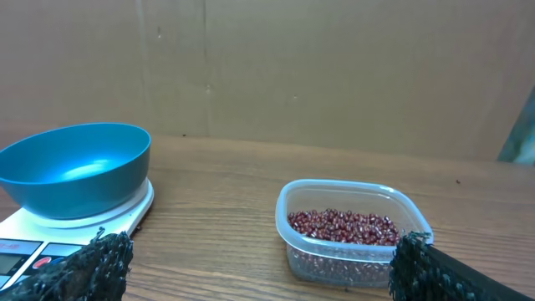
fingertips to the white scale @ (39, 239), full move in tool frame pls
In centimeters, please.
25.6 left, 14.7 down, 16.0 forward
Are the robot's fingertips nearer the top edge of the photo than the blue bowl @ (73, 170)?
No.
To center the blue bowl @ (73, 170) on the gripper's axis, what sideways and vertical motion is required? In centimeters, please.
28.1 left, 11.9 down
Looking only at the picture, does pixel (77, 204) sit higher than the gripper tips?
Yes.
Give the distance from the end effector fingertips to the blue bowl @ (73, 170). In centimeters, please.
40.7
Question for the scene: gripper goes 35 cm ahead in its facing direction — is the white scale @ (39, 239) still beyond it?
No.
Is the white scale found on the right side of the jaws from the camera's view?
No.
